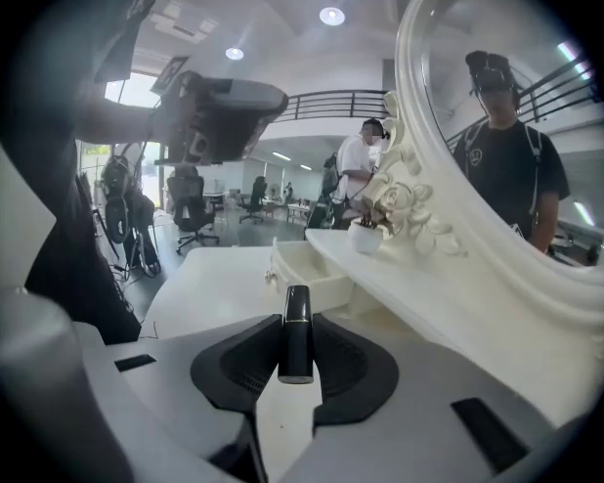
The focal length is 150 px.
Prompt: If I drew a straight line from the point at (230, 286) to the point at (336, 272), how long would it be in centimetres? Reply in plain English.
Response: About 19.5 cm, straight-line.

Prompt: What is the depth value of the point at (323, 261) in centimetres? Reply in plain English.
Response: Estimated at 28.4 cm.

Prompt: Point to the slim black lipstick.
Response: (295, 328)

